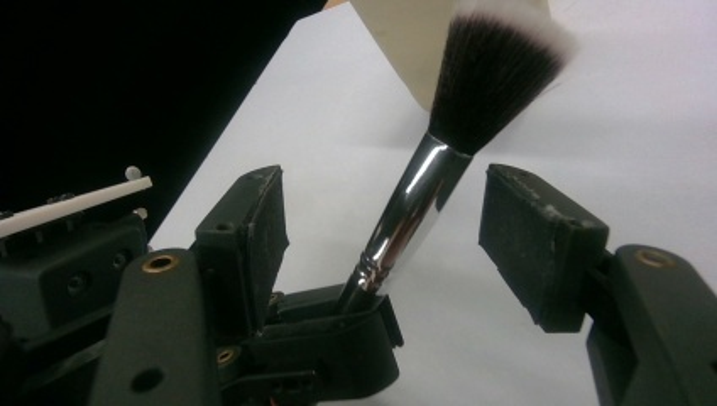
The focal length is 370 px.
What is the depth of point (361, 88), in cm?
35.1
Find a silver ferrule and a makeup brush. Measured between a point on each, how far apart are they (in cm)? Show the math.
Silver ferrule: pixel (437, 166), depth ≈ 9.7 cm
Makeup brush: pixel (509, 48), depth ≈ 7.9 cm
Gap in the image plane ≈ 2.7 cm
Depth gap = 9.7 − 7.9 = 1.8 cm
Straight-line distance = √(gap in the image plane² + depth gap²) = √(2.7² + 1.8²) = 3.2 cm
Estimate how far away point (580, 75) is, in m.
0.22
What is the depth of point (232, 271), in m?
0.07
